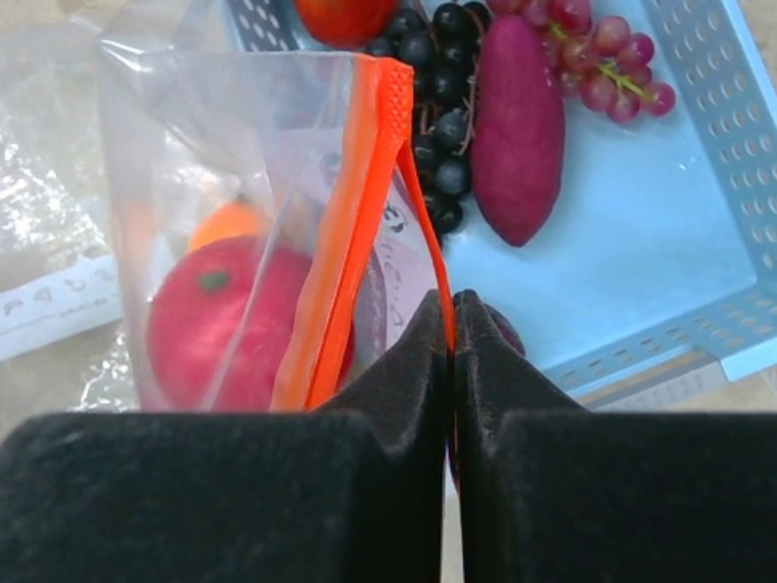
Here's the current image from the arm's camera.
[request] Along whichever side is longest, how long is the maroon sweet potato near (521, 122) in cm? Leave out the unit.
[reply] 10.7
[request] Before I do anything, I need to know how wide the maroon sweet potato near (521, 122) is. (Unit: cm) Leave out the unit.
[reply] 4.5
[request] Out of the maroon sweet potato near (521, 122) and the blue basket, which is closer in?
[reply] maroon sweet potato
